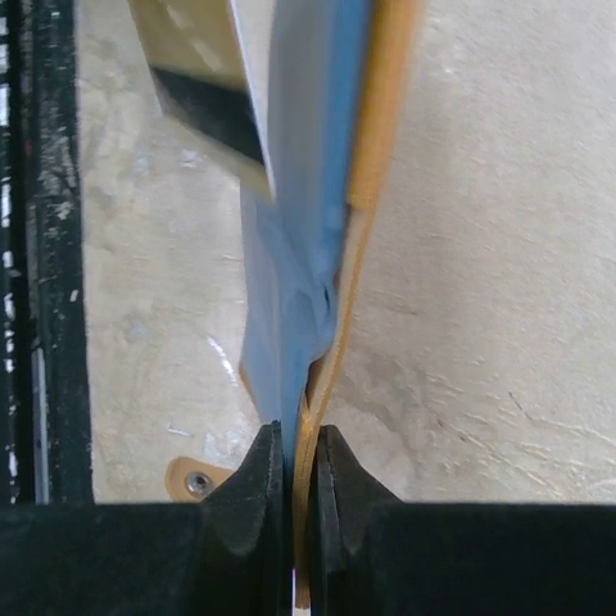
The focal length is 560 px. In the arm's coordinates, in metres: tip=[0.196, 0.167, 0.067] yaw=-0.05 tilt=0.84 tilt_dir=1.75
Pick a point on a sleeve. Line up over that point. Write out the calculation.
Sleeve: pixel (300, 443)
Spot straight below the gripper: (344, 424)
Error right in the image ≈ 0.008 m (measured parallel to the ground, though from here the point appears left of the landing spot)
Error up in the image ≈ 0.007 m (measured parallel to the ground, though from here the point appears below the landing spot)
Image right, in the arm's axes = (cos(yaw), sin(yaw)) = (cos(-0.05), sin(-0.05)) = (0.999, -0.050)
Image up, in the arm's axes = (-sin(yaw), cos(yaw)) = (0.050, 0.999)
Move = error right × image right + error up × image up = 0.008 × (0.999, -0.050) + 0.007 × (0.050, 0.999) = (0.008, 0.007) m
Target = tip + move = (0.196, 0.167) + (0.008, 0.007) = (0.204, 0.174) m
Length of the move = √(0.008² + 0.007²) = 0.011 m
Lined up already (within 0.02 m)? 0.011 < 0.02, so yes
